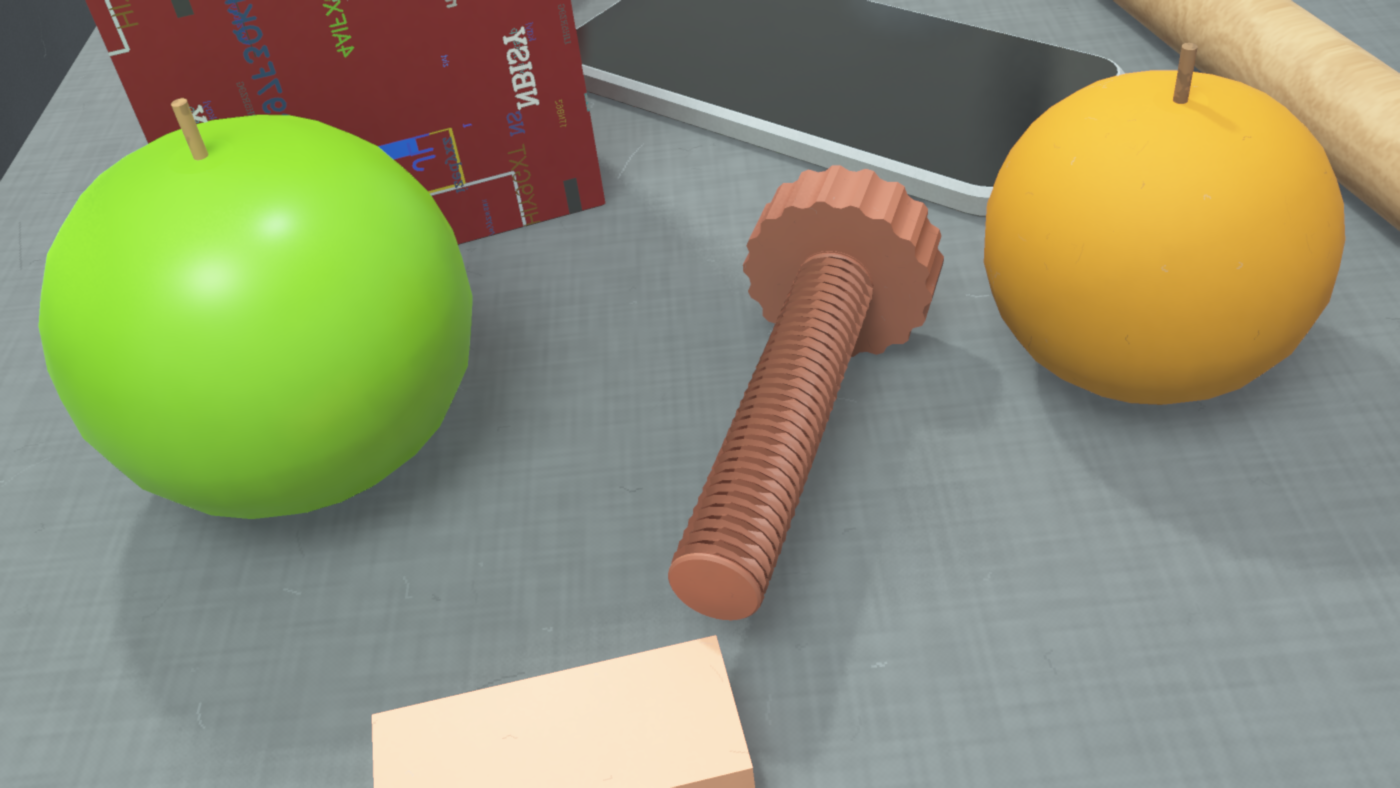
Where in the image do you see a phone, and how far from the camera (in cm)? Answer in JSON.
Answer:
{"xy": [839, 84], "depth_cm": 33.7}

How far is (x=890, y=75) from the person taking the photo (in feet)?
1.110

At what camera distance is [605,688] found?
0.201m

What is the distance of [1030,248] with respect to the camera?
22.9 centimetres

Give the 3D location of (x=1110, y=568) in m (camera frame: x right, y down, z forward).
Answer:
(0.071, 0.030, 0.225)

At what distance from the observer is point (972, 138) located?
0.313m

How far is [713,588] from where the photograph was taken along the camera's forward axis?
8.07 inches

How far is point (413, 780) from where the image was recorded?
0.192 metres

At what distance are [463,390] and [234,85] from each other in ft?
0.259

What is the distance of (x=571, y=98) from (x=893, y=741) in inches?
6.52

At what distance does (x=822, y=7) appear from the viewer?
0.370 m

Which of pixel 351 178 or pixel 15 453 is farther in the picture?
pixel 15 453

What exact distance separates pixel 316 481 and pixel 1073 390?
14.4 cm

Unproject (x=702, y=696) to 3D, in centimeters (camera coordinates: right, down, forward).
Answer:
(0.0, 4.6, 19.8)

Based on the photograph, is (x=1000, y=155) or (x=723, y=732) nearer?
(x=723, y=732)

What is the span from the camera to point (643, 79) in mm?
349

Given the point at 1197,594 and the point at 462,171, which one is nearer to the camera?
the point at 1197,594

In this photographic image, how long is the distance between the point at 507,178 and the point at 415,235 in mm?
83
